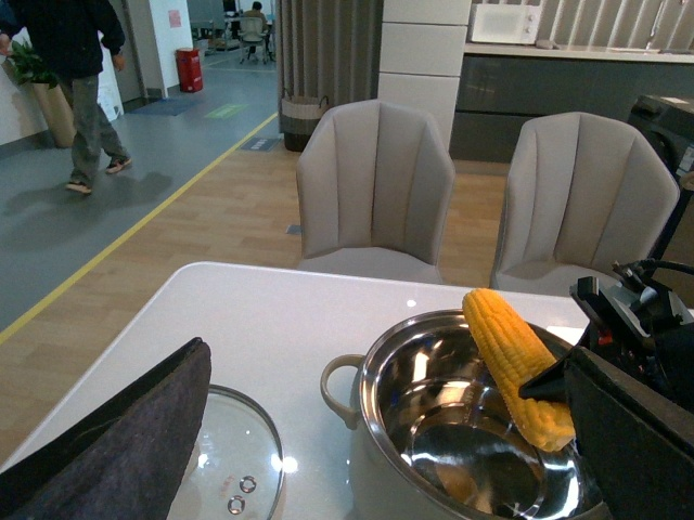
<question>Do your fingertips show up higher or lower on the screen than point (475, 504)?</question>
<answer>Higher.</answer>
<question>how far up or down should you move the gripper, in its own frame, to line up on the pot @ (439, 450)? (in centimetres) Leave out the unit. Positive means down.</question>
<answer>31.3</answer>
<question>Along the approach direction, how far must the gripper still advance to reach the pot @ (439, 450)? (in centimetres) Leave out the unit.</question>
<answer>21.0</answer>
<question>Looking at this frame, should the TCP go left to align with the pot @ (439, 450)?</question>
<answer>No.</answer>
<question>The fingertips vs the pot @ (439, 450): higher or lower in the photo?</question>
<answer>Higher.</answer>
